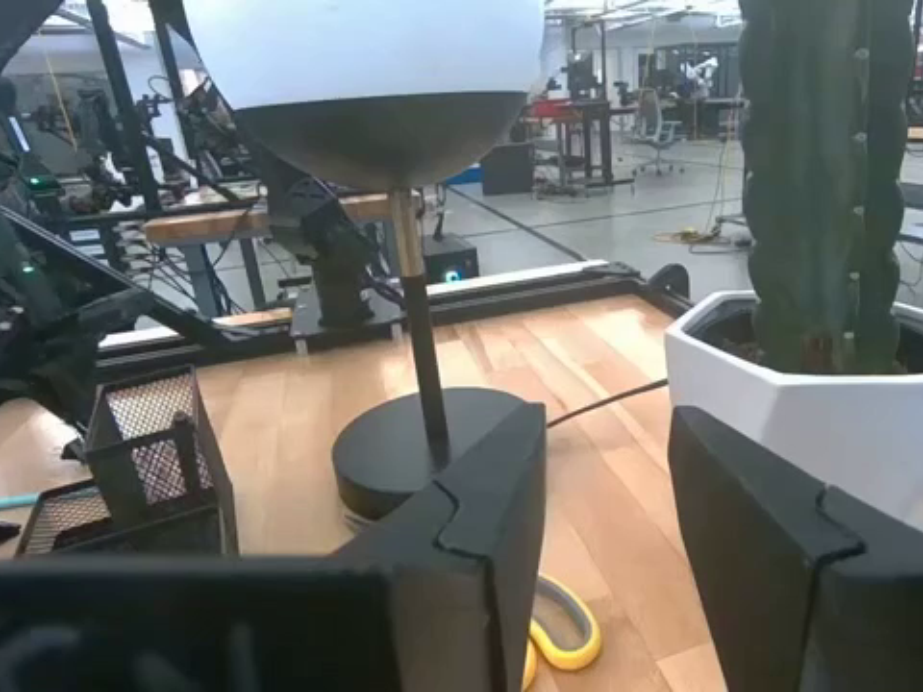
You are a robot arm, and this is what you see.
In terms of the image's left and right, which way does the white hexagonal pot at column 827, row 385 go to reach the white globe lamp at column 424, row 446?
left

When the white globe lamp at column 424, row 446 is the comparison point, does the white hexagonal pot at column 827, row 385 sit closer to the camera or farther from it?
closer

